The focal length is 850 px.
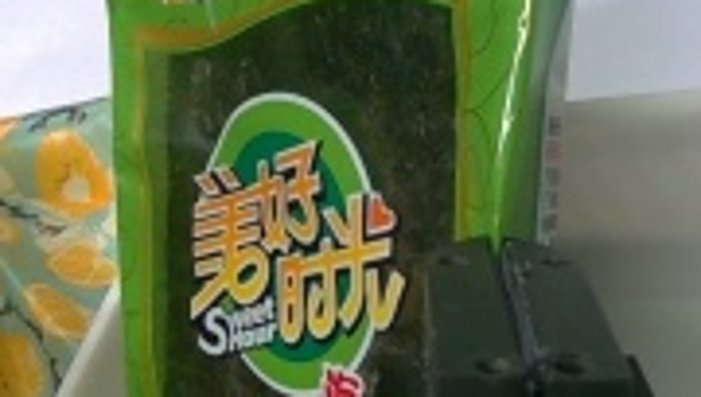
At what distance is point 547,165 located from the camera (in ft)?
0.348

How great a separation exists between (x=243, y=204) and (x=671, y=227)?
8.0 centimetres

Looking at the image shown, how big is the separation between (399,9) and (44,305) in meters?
0.157

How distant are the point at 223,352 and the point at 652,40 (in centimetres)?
12.3

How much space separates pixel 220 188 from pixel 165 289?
27 mm

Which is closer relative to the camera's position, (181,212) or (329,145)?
(329,145)

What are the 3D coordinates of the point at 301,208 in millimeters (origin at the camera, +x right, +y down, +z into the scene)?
(-7, 2, 134)

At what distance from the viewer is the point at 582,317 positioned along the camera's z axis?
0.082m

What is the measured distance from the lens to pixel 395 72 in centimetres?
11.7

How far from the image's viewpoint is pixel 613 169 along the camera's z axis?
0.507 ft

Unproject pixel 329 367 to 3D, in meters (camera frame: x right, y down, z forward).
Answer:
(-0.003, 0.026, 0.128)

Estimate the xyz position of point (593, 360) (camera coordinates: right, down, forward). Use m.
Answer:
(0.022, 0.015, 0.074)

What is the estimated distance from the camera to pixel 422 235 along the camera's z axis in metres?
0.114

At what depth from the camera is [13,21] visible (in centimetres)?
47.8

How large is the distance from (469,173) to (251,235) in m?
0.051

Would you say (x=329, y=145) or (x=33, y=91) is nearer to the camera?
(x=329, y=145)

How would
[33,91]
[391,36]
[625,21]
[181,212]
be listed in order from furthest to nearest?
[33,91]
[625,21]
[181,212]
[391,36]

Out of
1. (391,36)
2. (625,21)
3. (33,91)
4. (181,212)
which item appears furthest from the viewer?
(33,91)

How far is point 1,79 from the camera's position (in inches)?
17.09

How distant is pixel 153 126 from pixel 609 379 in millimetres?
118

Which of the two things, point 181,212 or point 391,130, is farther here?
point 181,212

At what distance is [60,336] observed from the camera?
224 mm

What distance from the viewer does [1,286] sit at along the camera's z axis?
9.42 inches
